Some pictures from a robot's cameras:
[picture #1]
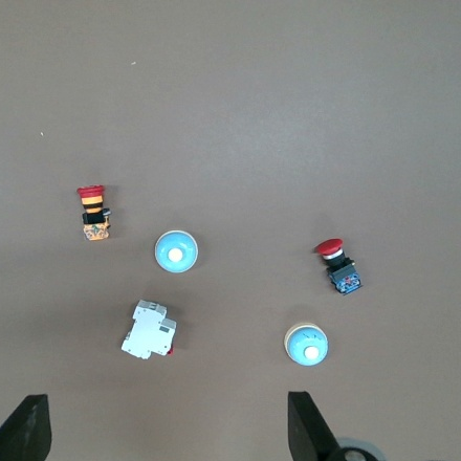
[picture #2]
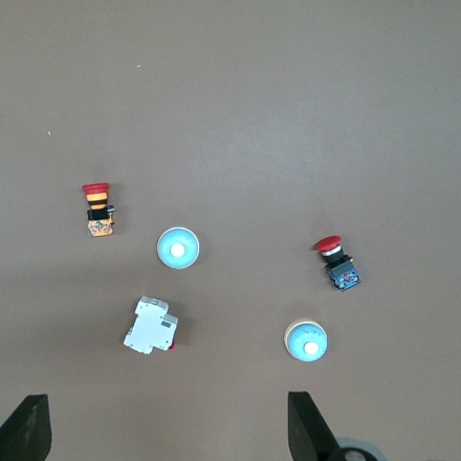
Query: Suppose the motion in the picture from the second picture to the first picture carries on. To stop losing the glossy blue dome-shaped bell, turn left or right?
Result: left
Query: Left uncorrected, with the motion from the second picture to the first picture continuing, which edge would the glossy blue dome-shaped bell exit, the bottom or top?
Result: top
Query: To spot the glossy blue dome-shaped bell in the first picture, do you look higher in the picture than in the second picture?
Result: yes
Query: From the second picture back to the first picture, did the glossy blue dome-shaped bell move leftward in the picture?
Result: yes
